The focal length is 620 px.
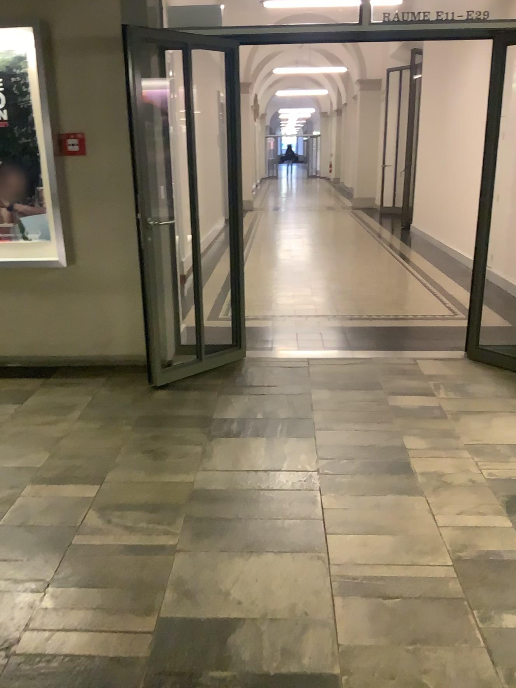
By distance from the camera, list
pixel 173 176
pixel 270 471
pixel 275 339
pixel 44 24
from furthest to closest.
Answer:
pixel 275 339 → pixel 173 176 → pixel 44 24 → pixel 270 471

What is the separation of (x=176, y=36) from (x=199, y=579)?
3325 mm

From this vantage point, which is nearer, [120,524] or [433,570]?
[433,570]

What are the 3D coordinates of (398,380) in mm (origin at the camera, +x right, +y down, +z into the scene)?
(912, 239, 4048)

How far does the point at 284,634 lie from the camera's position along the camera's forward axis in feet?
6.47

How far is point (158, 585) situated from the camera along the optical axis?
7.22 feet

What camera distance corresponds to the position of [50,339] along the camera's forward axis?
4421mm

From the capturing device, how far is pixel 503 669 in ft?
6.05

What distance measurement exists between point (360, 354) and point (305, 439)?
1403mm

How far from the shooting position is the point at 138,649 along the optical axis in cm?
192

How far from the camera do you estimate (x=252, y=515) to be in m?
2.62

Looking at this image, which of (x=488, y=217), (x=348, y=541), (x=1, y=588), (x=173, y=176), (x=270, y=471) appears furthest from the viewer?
(x=173, y=176)

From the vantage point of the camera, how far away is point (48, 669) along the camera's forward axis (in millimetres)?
1851

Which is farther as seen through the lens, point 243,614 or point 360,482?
point 360,482

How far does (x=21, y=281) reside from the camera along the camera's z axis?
4309 mm

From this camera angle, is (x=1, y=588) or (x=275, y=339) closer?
(x=1, y=588)

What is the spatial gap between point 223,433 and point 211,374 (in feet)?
2.88

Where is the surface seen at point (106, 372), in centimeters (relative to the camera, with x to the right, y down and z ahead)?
(-106, 20, 434)

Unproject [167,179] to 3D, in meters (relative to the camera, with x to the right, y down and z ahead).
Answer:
(-0.66, -1.21, 4.55)

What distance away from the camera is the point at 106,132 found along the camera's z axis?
3980 mm

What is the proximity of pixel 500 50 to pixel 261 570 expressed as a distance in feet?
11.4

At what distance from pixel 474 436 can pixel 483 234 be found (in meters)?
1.57

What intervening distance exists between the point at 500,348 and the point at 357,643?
299 centimetres
